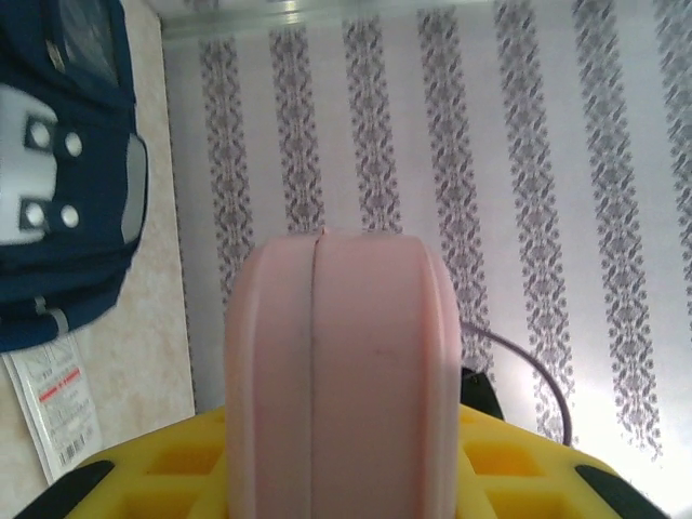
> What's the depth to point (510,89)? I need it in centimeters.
Maybe 74.2 cm.
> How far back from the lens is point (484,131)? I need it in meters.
Roughly 0.745 m from the viewpoint.
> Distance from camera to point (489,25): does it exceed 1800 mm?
Nope
